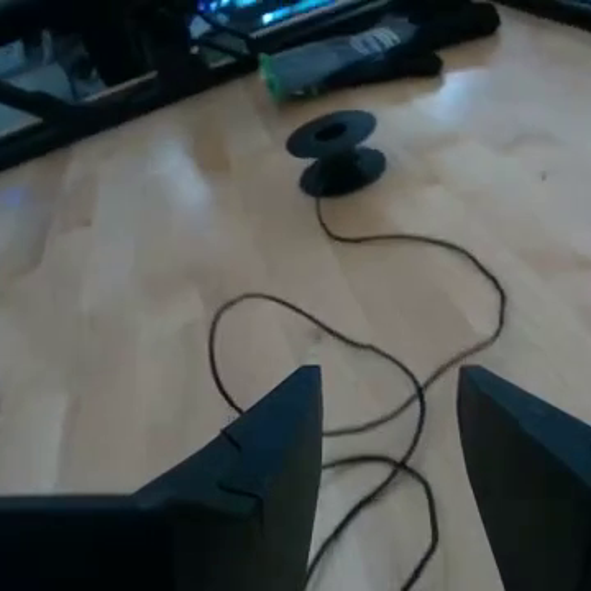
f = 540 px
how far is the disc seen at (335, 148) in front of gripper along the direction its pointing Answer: The disc seen at (335, 148) is 28.3 cm ahead.
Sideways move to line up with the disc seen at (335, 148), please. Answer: Roughly 1.4 cm to the left.
